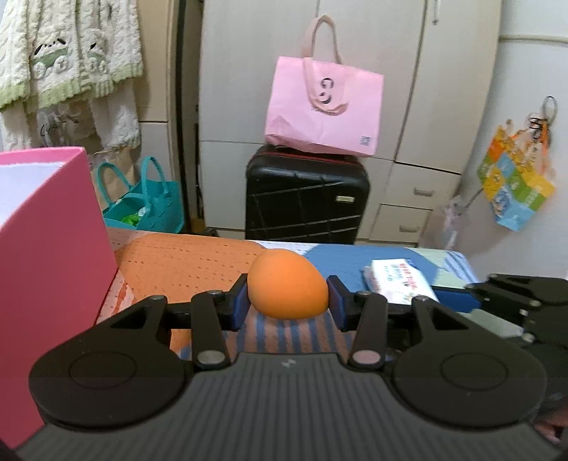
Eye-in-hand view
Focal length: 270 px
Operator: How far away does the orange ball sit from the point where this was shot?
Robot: 129 millimeters
